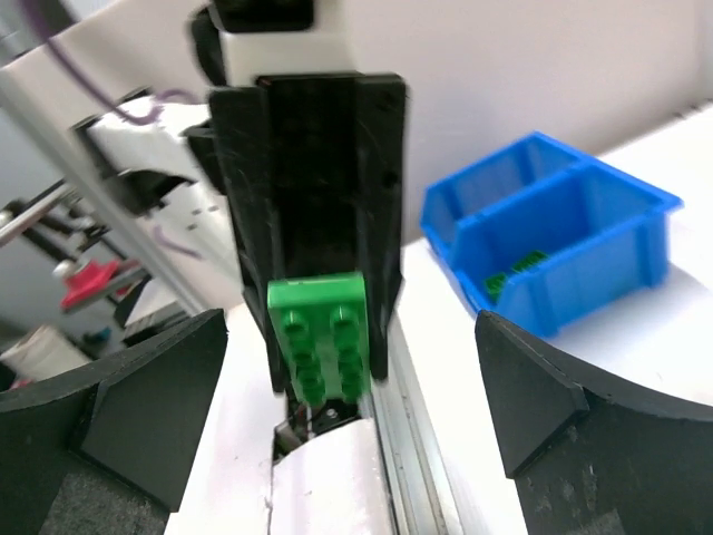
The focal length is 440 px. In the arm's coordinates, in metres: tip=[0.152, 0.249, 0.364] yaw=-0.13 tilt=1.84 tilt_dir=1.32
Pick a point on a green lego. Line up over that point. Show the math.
Green lego: pixel (318, 312)
Going straight down, the gripper lands at: (349, 320)
Offset right in the image ≈ -0.005 m
Offset up in the image ≈ -0.005 m
Image right, in the arm's axes = (cos(yaw), sin(yaw)) = (cos(-0.13), sin(-0.13)) = (0.992, -0.130)
Image up, in the arm's axes = (-sin(yaw), cos(yaw)) = (0.130, 0.992)
Move = offset right × image right + offset up × image up = -0.005 × (0.992, -0.130) + (-0.005) × (0.130, 0.992) = (-0.006, -0.004) m
Target = tip + move = (0.152, 0.249) + (-0.006, -0.004) = (0.146, 0.245) m
Distance to move = √((-0.006)² + (-0.004)²) = 0.007 m
Lined up before moving (within 0.02 m)? 0.007 < 0.02, so yes
